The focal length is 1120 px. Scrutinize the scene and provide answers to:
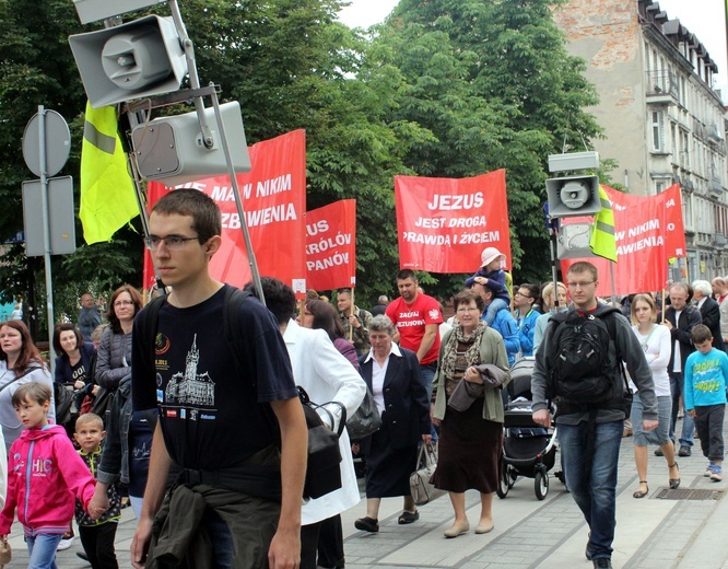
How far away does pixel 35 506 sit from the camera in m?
6.45

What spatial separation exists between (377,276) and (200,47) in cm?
836

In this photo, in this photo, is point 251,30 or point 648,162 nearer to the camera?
point 251,30

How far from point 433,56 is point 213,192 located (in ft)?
97.8

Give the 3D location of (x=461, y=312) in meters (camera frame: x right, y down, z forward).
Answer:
(0.76, 0.22, 8.65)

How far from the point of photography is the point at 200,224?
3.59 metres

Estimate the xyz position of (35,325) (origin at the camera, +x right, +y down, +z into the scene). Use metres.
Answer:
(-7.14, 0.89, 24.31)

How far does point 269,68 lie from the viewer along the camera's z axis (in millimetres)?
27391

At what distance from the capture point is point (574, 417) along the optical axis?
6977 millimetres

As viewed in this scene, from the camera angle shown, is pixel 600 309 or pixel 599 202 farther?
pixel 599 202

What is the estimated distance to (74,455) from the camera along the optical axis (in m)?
6.61

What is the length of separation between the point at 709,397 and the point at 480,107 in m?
28.7

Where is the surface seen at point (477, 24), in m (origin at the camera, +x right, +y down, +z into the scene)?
(4.38, -10.05, 43.28)

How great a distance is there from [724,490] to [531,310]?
4.55 meters

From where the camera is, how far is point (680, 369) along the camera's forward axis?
13789mm

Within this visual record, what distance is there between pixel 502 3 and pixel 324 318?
36803mm

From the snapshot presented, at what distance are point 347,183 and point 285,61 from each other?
438 cm

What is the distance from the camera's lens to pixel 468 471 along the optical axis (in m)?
8.55

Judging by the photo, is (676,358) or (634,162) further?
(634,162)

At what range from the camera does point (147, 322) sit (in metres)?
3.74

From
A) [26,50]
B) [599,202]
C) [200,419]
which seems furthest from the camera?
[26,50]

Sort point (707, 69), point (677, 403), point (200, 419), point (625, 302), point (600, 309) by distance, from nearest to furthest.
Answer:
point (200, 419)
point (600, 309)
point (677, 403)
point (625, 302)
point (707, 69)

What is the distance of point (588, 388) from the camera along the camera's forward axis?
681 centimetres
